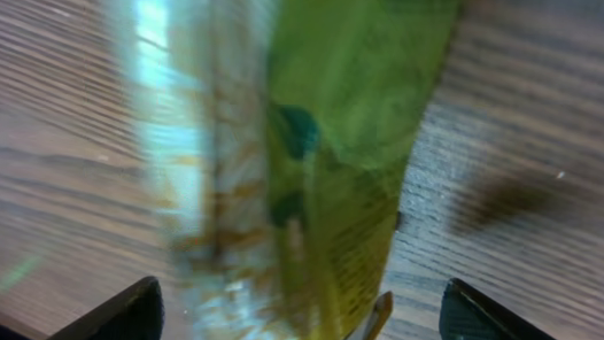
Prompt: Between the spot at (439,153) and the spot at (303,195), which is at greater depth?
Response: the spot at (439,153)

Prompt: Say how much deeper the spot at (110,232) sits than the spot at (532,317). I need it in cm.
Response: 4.7 cm

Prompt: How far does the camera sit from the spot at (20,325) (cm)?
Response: 25.5 cm

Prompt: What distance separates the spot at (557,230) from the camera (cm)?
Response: 9.7 cm

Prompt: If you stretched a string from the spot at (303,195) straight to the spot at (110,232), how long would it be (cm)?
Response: 12.7 cm

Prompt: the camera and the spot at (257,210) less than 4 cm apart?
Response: no

